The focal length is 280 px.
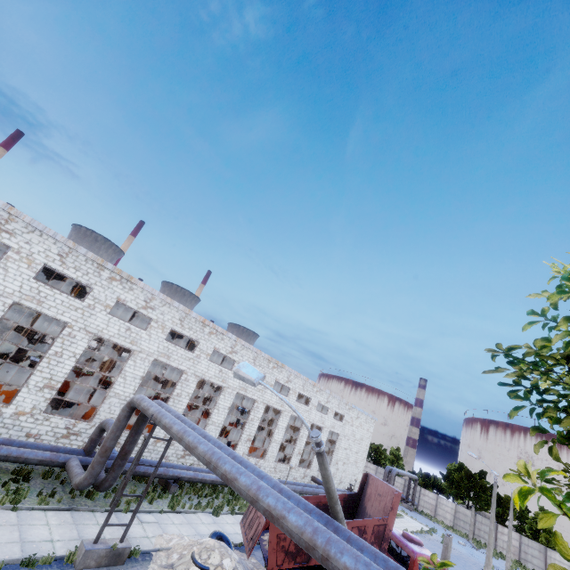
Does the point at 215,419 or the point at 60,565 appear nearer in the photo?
the point at 60,565

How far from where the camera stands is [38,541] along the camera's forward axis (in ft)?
33.7

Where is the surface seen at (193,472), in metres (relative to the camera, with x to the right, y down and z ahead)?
(-6.23, 12.79, 19.44)

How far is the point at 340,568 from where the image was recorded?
5.61 m

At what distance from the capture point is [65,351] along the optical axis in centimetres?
1767

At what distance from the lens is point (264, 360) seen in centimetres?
2977

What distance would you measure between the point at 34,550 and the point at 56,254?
1432 cm

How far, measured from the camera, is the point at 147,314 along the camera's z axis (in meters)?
21.2

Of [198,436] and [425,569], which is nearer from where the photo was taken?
[425,569]

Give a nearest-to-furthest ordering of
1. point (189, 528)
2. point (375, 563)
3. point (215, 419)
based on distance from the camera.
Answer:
point (375, 563)
point (189, 528)
point (215, 419)

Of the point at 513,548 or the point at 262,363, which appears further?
the point at 513,548

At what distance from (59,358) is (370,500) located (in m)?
20.0

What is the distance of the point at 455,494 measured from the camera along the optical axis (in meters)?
51.9

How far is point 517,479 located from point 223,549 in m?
15.9

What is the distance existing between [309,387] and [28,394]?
26.6m

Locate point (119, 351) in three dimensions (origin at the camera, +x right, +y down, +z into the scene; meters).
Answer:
(-20.69, 8.31, 35.69)

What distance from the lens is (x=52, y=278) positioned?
3150cm

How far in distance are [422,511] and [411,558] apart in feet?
164

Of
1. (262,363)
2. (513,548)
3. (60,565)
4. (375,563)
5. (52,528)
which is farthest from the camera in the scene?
(513,548)

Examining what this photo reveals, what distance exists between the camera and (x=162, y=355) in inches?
867

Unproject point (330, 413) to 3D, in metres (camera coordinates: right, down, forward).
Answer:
(6.21, 17.43, 38.59)

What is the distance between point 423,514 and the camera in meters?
49.7

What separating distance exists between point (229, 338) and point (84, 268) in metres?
12.8
